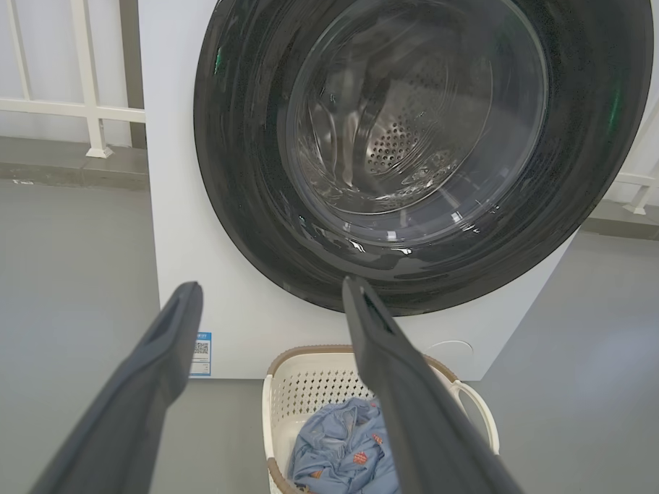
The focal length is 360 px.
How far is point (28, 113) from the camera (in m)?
1.16
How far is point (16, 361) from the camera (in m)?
0.59
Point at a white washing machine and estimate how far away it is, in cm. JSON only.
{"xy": [394, 113], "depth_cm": 43.4}
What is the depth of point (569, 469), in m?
0.54
